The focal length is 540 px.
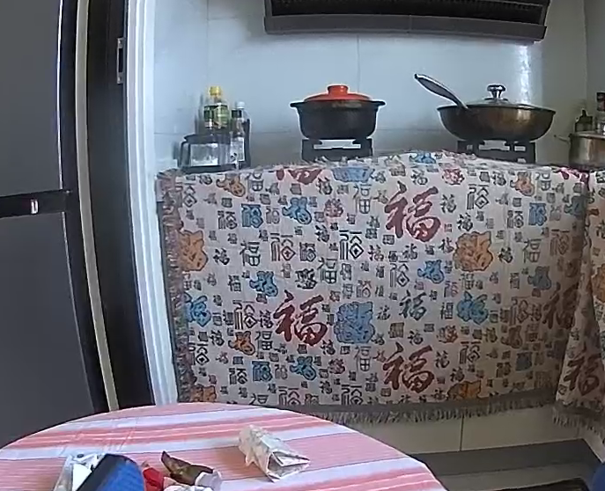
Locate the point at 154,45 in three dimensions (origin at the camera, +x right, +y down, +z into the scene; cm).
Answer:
(-35.2, -47.0, 118.3)

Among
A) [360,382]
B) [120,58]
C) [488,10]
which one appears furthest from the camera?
[488,10]

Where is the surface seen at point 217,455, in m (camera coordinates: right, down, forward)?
(-0.123, 0.287, 0.707)

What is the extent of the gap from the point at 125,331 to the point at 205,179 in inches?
15.73

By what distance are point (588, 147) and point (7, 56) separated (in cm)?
145.1

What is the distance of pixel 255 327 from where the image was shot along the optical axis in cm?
126.1

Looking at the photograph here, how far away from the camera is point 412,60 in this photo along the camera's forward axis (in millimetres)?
1759

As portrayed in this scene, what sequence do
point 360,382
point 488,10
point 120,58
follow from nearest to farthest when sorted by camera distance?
point 120,58
point 360,382
point 488,10

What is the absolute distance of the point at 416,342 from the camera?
124.1cm

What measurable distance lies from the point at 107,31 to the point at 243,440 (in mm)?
930

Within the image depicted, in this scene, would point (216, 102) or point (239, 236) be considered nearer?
point (239, 236)

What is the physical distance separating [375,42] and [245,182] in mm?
861

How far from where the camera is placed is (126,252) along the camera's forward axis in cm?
119.6

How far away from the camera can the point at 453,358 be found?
124.5 centimetres

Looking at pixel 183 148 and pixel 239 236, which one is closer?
pixel 239 236

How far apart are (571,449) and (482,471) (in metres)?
0.26

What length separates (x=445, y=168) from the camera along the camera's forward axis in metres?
1.17

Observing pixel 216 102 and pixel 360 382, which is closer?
pixel 360 382

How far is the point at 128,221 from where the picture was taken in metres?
1.18

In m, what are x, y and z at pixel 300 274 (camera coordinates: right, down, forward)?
(-0.004, 0.065, 1.229)

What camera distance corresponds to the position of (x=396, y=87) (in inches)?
69.98

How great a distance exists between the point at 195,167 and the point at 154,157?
0.15 m

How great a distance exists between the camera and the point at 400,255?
120.6 cm
